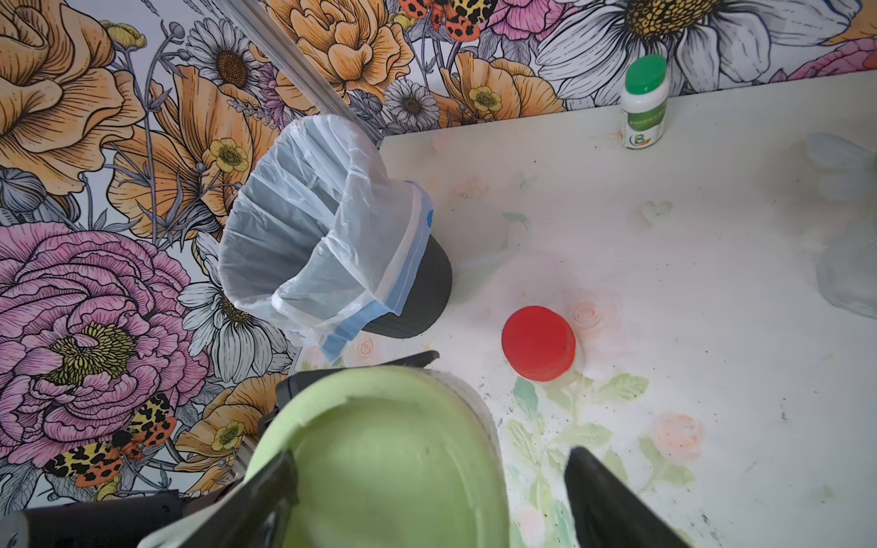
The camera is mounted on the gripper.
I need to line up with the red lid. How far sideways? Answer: Right by 4.1 inches
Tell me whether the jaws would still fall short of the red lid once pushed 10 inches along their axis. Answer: No
